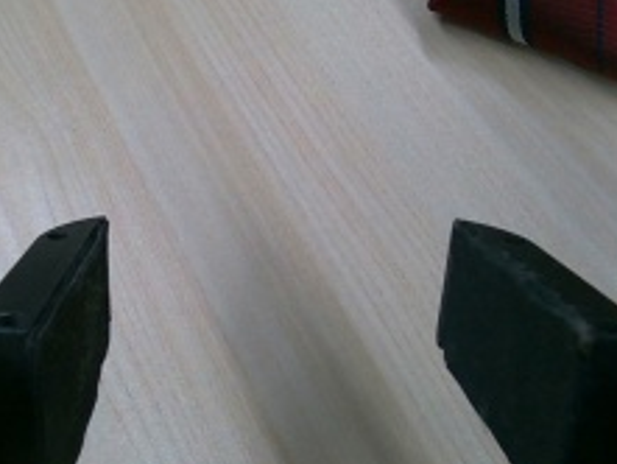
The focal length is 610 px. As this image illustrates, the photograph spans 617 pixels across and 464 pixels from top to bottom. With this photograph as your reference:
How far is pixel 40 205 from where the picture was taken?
0.162m

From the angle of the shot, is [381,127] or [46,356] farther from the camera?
[381,127]

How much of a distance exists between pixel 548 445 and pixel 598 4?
113 millimetres

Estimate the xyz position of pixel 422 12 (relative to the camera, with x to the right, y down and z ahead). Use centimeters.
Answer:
(3.1, -6.1, 17.3)

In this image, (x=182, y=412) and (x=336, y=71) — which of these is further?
(x=336, y=71)

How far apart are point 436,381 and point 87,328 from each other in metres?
0.089

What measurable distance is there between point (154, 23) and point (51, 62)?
0.034 meters

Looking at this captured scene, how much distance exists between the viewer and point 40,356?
0.065m

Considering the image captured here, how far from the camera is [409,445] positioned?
14.3 centimetres

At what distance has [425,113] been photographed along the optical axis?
0.165 meters

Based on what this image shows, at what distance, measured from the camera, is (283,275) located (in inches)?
6.08

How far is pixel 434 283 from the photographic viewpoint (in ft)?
0.502

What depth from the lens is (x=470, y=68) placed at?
168mm

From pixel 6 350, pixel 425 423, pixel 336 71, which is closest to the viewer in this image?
pixel 6 350

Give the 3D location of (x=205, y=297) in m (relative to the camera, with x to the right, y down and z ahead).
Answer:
(-0.027, 0.017, 0.154)

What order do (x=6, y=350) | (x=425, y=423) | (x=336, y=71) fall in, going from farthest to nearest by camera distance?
(x=336, y=71) → (x=425, y=423) → (x=6, y=350)

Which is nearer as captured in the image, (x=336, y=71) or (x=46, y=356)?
(x=46, y=356)

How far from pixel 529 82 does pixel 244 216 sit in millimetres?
82

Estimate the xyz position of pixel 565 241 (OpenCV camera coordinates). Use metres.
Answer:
(0.060, 0.002, 0.155)

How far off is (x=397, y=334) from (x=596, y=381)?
80mm

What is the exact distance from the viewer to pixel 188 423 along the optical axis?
14.5 cm

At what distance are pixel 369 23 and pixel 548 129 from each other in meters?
0.055

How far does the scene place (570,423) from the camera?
7.3 centimetres
